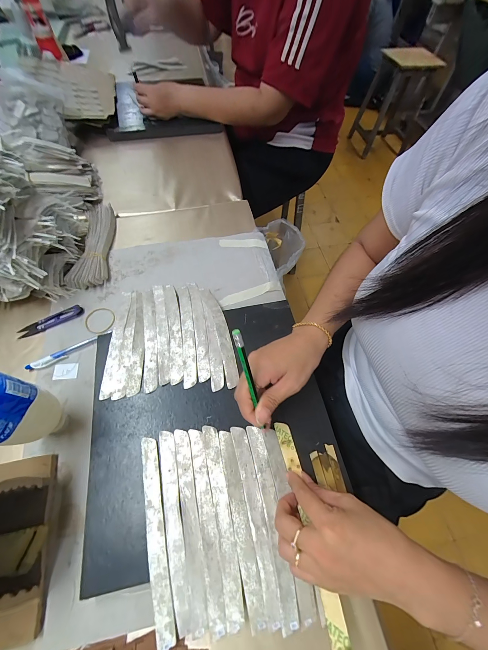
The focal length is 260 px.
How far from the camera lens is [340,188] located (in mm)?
1752

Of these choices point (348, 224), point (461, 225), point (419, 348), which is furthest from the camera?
point (348, 224)

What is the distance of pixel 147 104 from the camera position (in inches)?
25.91

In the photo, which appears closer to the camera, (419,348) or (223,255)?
(419,348)

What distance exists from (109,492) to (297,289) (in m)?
1.218

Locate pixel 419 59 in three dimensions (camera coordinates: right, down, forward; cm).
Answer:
(125.8, -190.2, 183.6)

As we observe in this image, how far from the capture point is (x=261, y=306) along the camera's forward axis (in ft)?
1.378

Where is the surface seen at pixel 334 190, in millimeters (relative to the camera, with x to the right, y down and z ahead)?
(609, -911, 1730)

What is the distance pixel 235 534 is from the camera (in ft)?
0.919

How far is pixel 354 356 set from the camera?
1.203 ft

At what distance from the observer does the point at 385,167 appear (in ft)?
6.265

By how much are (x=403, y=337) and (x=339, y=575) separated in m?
0.215

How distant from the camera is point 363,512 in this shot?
244mm

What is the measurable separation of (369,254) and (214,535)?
16.00 inches

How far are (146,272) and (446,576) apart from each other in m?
0.532

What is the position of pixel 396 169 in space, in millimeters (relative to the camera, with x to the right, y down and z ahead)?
(166, -171, 281)

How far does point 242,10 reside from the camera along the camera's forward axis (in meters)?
0.669

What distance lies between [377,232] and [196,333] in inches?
11.80

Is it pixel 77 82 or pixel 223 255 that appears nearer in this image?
pixel 223 255

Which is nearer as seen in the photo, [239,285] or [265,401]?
[265,401]

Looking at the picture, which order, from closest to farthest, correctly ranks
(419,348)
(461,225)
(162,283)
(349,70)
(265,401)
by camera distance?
(461,225), (419,348), (265,401), (162,283), (349,70)

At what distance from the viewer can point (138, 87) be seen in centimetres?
63.6

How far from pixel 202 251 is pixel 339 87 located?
2.213ft
